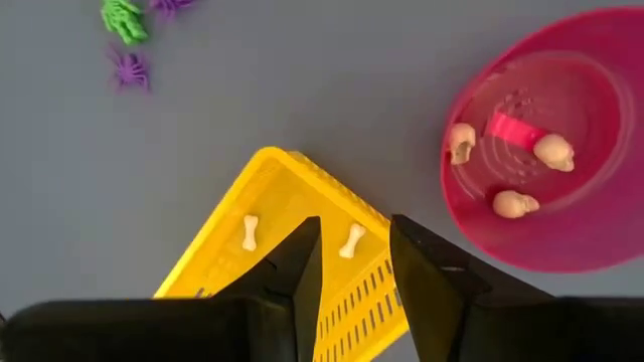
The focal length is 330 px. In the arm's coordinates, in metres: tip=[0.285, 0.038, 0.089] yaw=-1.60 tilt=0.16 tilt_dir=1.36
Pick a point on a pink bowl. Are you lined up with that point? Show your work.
Pink bowl: pixel (594, 216)
Spot straight below the gripper: (366, 160)
Gap right in the image ~ 0.125 m
Gap up in the image ~ -0.024 m
Image right, in the arm's axes = (cos(yaw), sin(yaw)) = (cos(-1.60), sin(-1.60)) = (-0.029, -1.000)
Image up, in the arm's axes = (-sin(yaw), cos(yaw)) = (1.000, -0.029)
Move = gap right * image right + gap up * image up = 0.125 * (-0.029, -1.000) + (-0.024) * (1.000, -0.029) = (-0.028, -0.124) m
Goal = tip + move = (0.285, 0.038) + (-0.028, -0.124) = (0.257, -0.086) m
Length of the move = sqrt((-0.028)**2 + (-0.124)**2) = 0.127 m
Lined up (within 0.02 m)? 0.127 >= 0.02, so no
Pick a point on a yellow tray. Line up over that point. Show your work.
Yellow tray: pixel (272, 226)
Spot straight below the gripper: (366, 160)
Gap right in the image ~ -0.060 m
Gap up in the image ~ -0.047 m
Image right, in the arm's axes = (cos(yaw), sin(yaw)) = (cos(-1.60), sin(-1.60)) = (-0.029, -1.000)
Image up, in the arm's axes = (-sin(yaw), cos(yaw)) = (1.000, -0.029)
Move = gap right * image right + gap up * image up = -0.060 * (-0.029, -1.000) + (-0.047) * (1.000, -0.029) = (-0.045, 0.061) m
Goal = tip + move = (0.285, 0.038) + (-0.045, 0.061) = (0.240, 0.099) m
Length of the move = sqrt((-0.045)**2 + 0.061**2) = 0.076 m
Lined up before moving (within 0.02 m)? 0.076 >= 0.02, so no
